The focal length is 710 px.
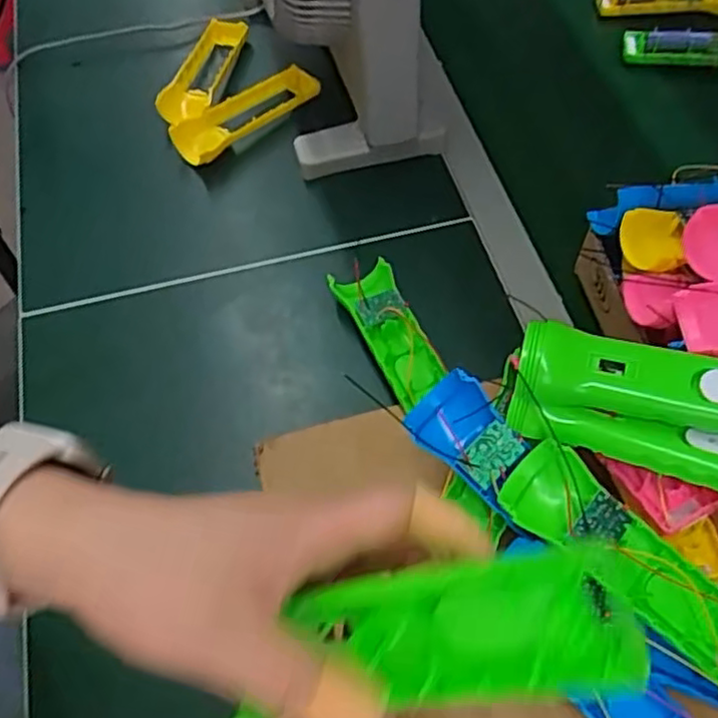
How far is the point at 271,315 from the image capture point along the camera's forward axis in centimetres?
60.6

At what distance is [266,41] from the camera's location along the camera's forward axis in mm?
825

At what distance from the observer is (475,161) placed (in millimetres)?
665

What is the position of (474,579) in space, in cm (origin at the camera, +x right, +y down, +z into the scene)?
(3.6, 6.8, 21.7)

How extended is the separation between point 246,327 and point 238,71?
0.39 m

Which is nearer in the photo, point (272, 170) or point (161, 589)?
point (161, 589)

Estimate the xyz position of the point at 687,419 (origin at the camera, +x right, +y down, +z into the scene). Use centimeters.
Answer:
(17.7, 3.3, 37.3)

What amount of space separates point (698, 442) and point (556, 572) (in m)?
0.21

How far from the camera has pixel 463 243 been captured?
640mm

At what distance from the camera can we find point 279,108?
0.74m

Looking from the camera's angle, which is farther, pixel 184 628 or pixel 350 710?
pixel 184 628

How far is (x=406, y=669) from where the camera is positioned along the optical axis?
0.751 feet

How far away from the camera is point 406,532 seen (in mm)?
238

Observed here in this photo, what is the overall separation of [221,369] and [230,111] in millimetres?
294

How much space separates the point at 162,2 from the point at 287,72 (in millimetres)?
907

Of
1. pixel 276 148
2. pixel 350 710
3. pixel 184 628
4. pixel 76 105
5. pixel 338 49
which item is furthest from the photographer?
pixel 76 105

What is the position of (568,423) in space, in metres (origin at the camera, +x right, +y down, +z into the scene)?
(0.120, 0.037, 0.400)

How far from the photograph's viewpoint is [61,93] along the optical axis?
81.9cm

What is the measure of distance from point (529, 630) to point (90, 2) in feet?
5.60

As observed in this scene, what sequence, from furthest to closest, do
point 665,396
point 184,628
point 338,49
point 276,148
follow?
point 276,148 → point 338,49 → point 665,396 → point 184,628

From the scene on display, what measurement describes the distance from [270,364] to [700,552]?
0.34m

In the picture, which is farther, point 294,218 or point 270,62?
point 270,62

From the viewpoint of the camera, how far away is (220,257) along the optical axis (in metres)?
0.66
